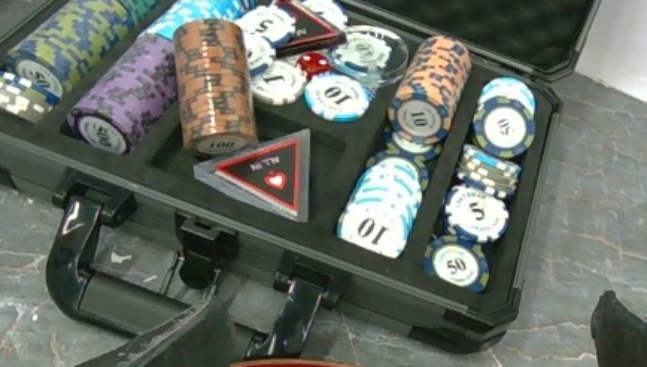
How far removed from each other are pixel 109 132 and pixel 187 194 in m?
0.06

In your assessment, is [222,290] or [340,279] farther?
[222,290]

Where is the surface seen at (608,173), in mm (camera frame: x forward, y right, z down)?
(476, 221, -8)

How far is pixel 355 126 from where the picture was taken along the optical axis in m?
0.40

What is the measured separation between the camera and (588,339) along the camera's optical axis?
37.7 cm

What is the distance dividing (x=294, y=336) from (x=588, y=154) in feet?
0.96

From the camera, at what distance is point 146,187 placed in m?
0.35

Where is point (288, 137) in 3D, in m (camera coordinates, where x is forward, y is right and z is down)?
(0.386, -0.019, -0.026)

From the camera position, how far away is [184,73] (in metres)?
0.37

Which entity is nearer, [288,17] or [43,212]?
[43,212]

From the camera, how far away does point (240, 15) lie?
44.6 centimetres

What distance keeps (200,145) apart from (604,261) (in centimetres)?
27.4

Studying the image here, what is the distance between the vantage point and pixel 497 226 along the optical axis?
36.8 cm

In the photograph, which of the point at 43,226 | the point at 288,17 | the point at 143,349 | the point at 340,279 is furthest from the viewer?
the point at 288,17

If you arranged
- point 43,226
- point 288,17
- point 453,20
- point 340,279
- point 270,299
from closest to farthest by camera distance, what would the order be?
point 340,279 → point 270,299 → point 43,226 → point 288,17 → point 453,20

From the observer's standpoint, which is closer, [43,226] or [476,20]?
[43,226]

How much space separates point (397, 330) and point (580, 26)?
0.26 metres

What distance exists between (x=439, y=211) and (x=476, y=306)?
0.06m

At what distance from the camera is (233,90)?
36.6cm

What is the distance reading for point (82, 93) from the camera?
0.39 meters

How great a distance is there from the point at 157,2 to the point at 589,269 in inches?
13.21

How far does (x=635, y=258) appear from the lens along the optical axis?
1.390 feet

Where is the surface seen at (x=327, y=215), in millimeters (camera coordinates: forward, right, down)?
(354, 3, 18)
